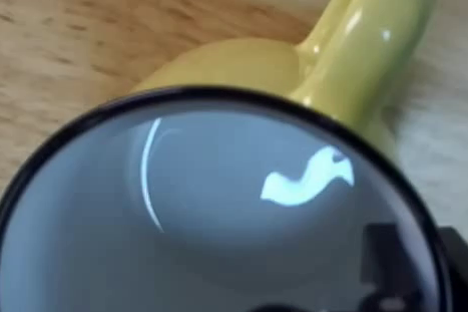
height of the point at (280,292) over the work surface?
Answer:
roughly 2.2 centimeters
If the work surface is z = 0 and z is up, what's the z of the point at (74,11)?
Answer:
roughly 0.0 centimeters
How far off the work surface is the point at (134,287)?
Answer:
roughly 4.3 centimeters
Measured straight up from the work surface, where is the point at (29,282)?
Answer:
roughly 7.4 centimeters
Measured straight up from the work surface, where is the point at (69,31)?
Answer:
roughly 0.0 centimeters
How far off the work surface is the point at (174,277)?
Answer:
roughly 2.8 centimeters
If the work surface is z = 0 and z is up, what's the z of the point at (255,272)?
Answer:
roughly 1.9 centimeters
